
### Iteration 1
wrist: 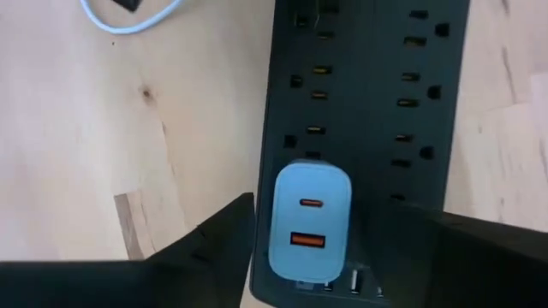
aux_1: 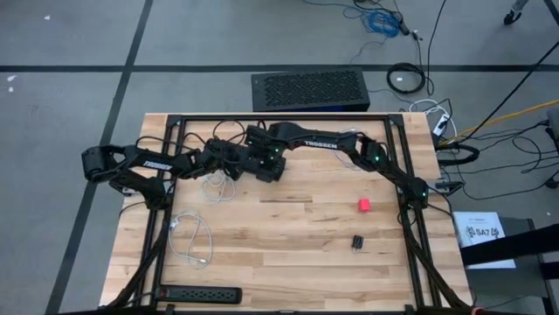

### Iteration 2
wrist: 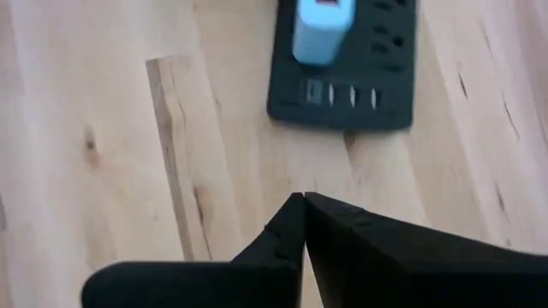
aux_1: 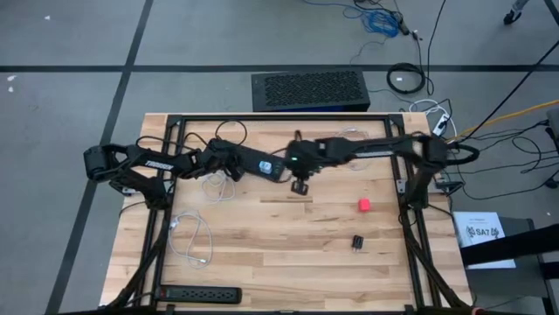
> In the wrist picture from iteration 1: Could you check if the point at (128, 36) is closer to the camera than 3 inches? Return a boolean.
false
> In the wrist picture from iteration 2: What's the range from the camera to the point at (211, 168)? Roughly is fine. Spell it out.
eight inches
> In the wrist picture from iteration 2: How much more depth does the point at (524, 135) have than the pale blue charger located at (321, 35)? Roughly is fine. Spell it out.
two inches
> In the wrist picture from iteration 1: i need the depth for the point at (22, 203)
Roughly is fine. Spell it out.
seven inches
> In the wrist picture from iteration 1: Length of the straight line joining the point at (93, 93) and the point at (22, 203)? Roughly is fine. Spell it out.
four inches
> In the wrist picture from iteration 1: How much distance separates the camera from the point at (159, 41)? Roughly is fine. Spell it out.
seven inches
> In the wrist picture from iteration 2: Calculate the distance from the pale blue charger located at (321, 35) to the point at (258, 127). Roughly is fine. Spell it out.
three inches
